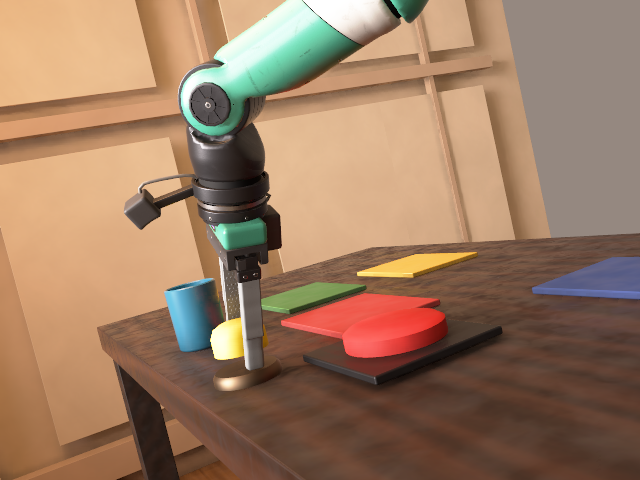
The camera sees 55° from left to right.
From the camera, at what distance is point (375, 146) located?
284.2cm

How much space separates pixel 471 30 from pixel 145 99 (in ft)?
5.76

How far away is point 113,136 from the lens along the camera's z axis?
2.39 m

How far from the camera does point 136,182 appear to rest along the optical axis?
2355 mm

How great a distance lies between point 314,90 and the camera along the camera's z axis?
268.4 centimetres

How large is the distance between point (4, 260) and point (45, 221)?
20.1cm

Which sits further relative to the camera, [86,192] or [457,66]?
[457,66]

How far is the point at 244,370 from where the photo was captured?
60.9 cm

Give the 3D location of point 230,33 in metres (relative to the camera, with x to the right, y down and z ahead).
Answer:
(-0.372, -0.857, 2.547)

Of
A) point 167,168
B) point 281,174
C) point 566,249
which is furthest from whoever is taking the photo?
point 281,174

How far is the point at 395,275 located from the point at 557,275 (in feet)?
1.04

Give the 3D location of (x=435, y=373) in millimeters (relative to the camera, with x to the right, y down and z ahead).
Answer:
(95, 110, 504)

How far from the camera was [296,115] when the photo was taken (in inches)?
107.88

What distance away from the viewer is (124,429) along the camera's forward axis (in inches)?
93.01

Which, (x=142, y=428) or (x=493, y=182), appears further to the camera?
(x=493, y=182)

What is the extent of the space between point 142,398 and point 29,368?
1.23m

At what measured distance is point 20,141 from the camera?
223.9 cm

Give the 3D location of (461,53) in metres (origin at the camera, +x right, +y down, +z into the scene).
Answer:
(0.732, -0.965, 3.174)

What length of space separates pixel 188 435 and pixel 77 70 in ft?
4.73

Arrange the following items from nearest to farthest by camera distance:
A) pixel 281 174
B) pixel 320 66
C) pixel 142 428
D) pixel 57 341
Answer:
pixel 320 66
pixel 142 428
pixel 57 341
pixel 281 174

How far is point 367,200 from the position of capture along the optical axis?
281.2 centimetres

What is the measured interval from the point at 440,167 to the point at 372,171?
39.1 cm

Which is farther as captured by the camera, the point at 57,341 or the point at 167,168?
the point at 167,168
